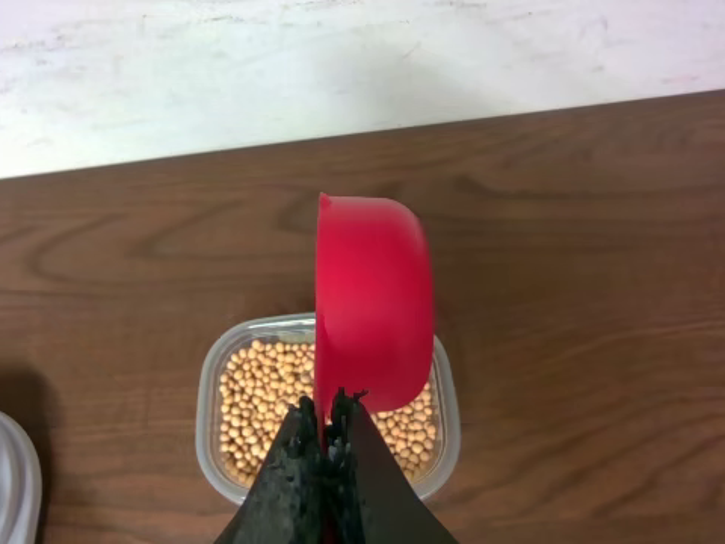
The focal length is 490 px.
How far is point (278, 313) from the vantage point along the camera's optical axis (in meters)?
0.404

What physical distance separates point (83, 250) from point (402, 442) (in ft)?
1.096

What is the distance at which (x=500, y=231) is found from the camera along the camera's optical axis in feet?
1.444

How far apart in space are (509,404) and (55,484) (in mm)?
343

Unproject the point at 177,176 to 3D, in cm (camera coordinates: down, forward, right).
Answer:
(-9.5, 46.9, -18.3)

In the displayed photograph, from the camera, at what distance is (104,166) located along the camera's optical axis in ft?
1.554

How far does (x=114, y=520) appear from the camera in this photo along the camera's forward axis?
333 mm

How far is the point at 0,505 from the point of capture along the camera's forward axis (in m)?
0.302

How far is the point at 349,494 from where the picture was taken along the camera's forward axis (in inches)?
2.55

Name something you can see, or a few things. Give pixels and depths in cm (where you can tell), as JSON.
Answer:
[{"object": "tub", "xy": [207, 431], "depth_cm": 29.6}, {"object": "red scoop", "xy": [372, 319]}]

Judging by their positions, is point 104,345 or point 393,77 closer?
point 104,345

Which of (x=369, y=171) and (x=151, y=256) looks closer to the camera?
(x=151, y=256)

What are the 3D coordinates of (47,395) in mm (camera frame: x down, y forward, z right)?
(100, 372, -255)

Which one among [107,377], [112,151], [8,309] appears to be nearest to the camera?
[107,377]

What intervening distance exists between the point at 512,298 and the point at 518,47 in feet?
0.707

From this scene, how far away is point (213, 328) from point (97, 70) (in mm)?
232

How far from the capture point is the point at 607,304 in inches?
16.03

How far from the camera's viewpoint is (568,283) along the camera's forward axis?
417mm
